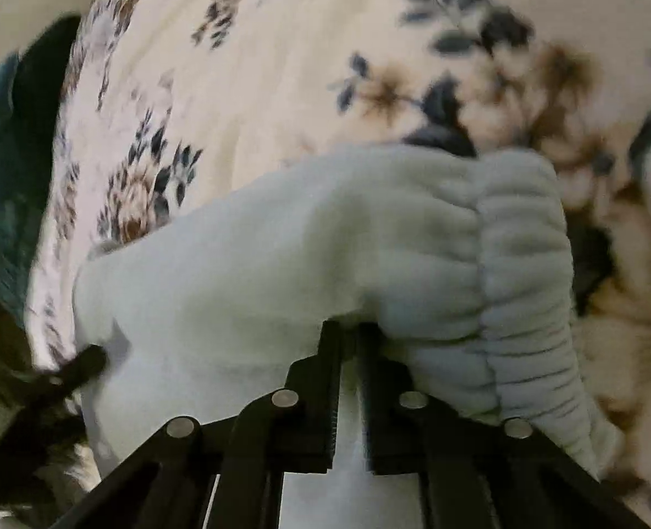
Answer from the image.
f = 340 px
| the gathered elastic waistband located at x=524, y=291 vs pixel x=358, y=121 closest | gathered elastic waistband located at x=524, y=291 |
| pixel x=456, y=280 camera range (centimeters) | 8.8 |
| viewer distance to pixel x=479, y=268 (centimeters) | 8.6 |
